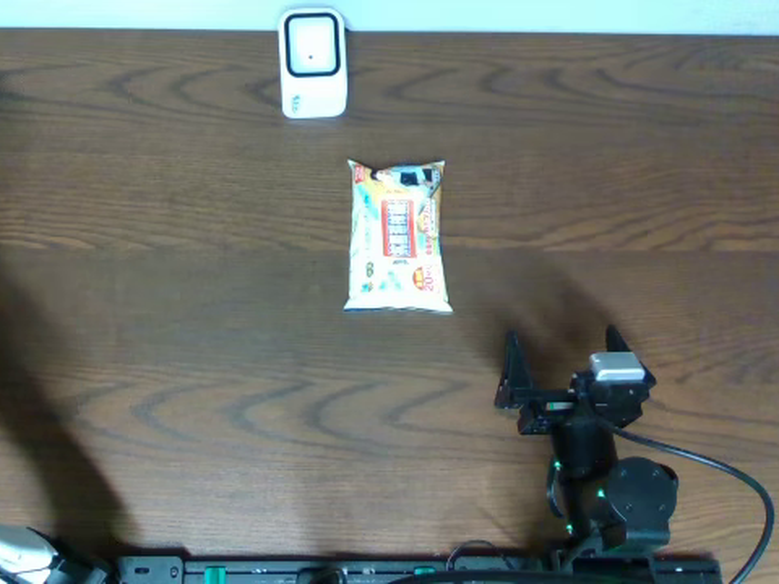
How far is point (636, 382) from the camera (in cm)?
70.7
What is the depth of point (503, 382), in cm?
75.6
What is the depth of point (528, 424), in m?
0.717
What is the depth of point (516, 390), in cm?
70.1
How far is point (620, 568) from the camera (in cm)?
64.3
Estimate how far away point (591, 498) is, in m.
0.627
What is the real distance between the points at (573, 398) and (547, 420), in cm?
3.3
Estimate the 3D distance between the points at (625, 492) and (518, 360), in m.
0.167
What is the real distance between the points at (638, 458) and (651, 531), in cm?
5.8
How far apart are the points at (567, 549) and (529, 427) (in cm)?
11.9
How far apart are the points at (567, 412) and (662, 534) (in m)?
0.140
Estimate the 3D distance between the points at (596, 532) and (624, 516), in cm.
6.3
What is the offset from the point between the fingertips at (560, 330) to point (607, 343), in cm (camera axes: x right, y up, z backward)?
4.8, -1.3, 0.2
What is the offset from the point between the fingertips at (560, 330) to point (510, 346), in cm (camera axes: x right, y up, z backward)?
-5.3, -1.6, 0.4
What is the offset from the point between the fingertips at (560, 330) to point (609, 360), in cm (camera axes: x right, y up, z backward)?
4.9, -3.2, 0.2
